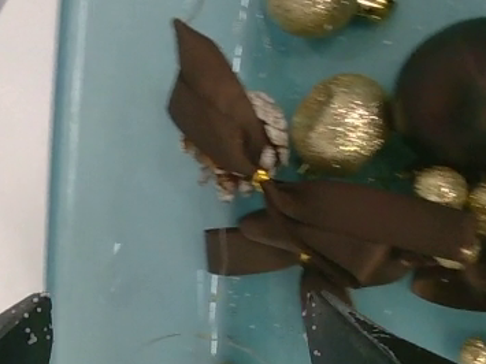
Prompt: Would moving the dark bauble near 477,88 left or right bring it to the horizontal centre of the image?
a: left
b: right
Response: a

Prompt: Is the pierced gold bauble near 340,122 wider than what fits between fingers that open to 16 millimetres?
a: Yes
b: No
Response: a

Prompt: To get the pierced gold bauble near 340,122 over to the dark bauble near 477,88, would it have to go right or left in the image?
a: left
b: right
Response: b

